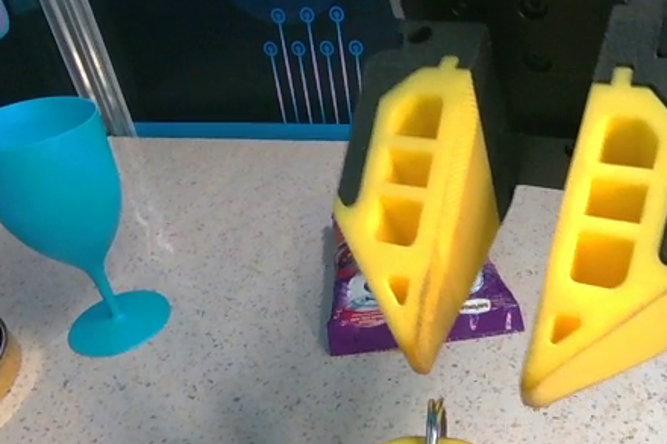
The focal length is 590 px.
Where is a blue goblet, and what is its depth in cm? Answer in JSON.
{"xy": [35, 158], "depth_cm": 33.0}
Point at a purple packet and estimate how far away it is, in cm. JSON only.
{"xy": [358, 329], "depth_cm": 40.6}
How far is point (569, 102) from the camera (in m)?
0.150
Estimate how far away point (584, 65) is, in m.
0.138
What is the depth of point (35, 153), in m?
0.329
